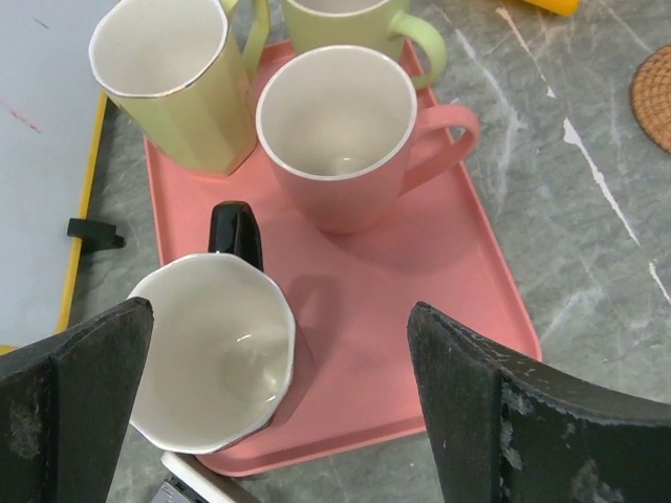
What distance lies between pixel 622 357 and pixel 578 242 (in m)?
0.074

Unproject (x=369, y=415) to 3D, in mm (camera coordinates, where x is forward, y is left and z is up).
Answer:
(278, -20, -100)

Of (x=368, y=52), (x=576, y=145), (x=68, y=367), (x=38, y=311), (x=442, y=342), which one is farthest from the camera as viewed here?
(x=576, y=145)

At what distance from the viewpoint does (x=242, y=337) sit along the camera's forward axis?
0.933ft

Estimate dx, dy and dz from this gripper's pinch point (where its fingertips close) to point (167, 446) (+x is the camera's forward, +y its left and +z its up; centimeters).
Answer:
(2.1, 4.6, -5.8)

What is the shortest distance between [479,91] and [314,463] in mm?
287

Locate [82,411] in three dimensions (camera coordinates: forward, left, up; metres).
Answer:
(0.097, 0.057, -0.036)

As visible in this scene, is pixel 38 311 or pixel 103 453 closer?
pixel 103 453

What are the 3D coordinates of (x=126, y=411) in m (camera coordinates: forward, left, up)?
(0.123, 0.060, -0.046)

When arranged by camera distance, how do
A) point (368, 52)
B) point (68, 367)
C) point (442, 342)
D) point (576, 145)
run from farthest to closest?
point (576, 145)
point (368, 52)
point (442, 342)
point (68, 367)

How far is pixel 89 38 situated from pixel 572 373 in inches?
16.85

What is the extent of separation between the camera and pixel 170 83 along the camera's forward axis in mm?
304

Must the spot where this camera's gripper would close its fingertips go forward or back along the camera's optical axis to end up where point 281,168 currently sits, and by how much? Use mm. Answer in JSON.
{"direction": "forward", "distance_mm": 74}

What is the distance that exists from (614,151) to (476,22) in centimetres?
14.6

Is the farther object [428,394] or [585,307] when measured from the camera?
[585,307]

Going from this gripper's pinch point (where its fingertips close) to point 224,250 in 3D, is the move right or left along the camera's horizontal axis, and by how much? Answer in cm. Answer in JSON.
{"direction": "left", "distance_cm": 3.3}

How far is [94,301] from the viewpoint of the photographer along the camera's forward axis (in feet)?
1.041

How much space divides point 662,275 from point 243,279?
0.851 ft

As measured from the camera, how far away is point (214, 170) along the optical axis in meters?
0.316

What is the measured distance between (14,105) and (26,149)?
0.033 m

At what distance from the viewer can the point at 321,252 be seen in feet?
1.033

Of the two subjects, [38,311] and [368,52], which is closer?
[368,52]

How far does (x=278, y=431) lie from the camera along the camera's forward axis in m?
0.278

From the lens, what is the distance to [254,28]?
0.306 meters

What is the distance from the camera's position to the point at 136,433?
0.935 ft

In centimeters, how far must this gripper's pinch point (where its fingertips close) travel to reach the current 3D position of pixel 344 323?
15.4

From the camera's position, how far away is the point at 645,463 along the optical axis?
0.054 m
